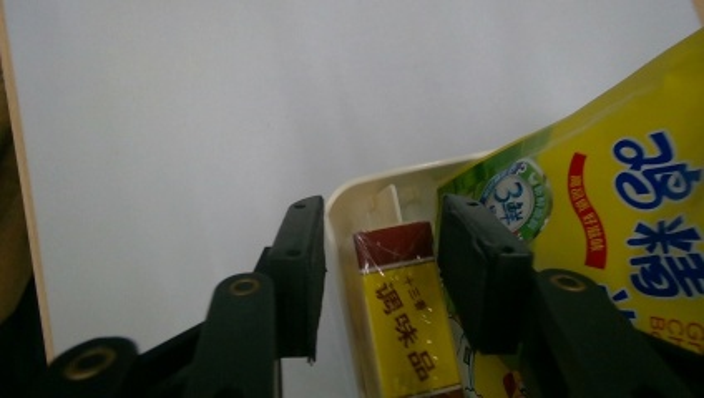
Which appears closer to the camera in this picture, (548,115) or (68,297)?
(68,297)

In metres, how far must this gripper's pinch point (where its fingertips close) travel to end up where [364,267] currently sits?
0.019

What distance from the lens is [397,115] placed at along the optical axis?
0.792 ft

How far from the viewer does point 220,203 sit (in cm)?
21.7

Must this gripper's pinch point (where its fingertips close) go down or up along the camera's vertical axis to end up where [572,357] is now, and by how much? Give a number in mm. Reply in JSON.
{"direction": "down", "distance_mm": 16}

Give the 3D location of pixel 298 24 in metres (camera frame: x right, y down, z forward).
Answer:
(-0.036, -0.117, 0.241)

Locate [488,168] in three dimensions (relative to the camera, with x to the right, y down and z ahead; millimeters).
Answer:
(67, -15, 175)

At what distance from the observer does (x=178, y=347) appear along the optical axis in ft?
0.208

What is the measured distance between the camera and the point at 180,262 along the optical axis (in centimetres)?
20.9

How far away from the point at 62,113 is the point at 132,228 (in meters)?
0.081

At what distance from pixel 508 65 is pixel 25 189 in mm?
320

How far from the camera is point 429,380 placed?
116mm

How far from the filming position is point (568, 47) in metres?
0.269

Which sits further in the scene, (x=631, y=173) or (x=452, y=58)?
(x=452, y=58)

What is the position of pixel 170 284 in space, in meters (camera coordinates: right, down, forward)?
(-0.104, 0.049, 0.207)

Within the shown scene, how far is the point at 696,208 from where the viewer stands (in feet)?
0.278

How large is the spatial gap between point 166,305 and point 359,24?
8.54 inches

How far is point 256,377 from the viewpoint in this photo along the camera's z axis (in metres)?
0.048

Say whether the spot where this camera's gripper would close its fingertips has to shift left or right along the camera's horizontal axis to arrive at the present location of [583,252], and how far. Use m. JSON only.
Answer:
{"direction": "right", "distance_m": 0.065}

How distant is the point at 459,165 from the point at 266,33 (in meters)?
0.152

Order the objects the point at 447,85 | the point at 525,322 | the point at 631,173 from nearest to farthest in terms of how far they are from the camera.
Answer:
the point at 525,322
the point at 631,173
the point at 447,85

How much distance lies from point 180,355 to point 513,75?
27.1 centimetres

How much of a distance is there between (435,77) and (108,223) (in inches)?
8.89

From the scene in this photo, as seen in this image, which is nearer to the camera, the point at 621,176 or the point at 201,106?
the point at 621,176

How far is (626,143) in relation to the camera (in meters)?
0.105

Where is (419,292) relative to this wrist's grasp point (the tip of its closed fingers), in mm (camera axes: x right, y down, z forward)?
(14, 25, 7)

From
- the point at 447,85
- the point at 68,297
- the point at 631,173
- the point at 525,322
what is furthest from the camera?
the point at 447,85
